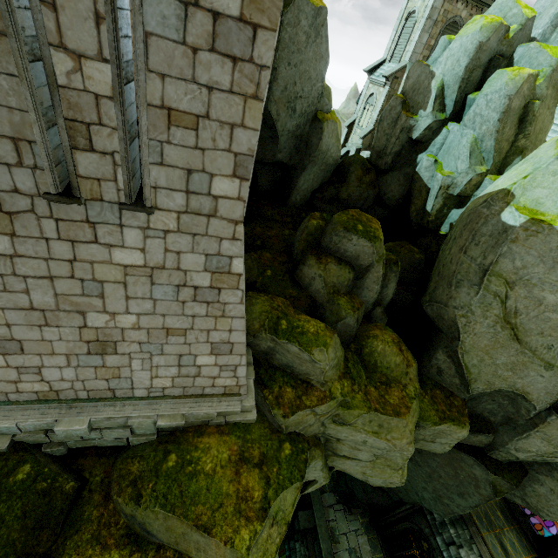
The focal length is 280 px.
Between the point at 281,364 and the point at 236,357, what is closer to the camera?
the point at 236,357

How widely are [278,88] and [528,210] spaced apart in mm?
9724

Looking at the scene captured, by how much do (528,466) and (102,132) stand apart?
52.3 ft

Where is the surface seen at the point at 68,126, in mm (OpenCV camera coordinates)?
(-2669, -1929, 3537)

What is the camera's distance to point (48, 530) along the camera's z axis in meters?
5.38

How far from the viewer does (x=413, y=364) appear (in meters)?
9.60

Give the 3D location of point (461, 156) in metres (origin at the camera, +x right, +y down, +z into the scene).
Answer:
(8.44, -5.66, 12.89)

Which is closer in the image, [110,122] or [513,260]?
[110,122]

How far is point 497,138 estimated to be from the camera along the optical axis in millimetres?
12070

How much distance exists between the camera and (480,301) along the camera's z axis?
8469 mm

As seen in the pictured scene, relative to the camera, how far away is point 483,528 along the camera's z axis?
1364 centimetres

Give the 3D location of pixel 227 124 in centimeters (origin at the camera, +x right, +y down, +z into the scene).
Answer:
(-69, -211, 380)

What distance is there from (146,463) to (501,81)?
18.1 meters

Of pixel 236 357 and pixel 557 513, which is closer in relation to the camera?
pixel 236 357

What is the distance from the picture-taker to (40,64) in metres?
3.33

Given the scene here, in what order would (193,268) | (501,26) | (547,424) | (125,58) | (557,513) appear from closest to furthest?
(125,58)
(193,268)
(547,424)
(557,513)
(501,26)

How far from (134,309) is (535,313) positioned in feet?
34.2

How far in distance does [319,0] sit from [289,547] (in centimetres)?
2947

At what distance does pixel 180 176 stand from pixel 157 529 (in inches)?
278

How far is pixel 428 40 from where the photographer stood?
22.1 m

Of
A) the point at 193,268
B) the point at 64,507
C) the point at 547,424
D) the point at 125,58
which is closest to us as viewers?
the point at 125,58

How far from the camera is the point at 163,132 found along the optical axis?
12.3ft

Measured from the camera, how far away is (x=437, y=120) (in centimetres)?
1345
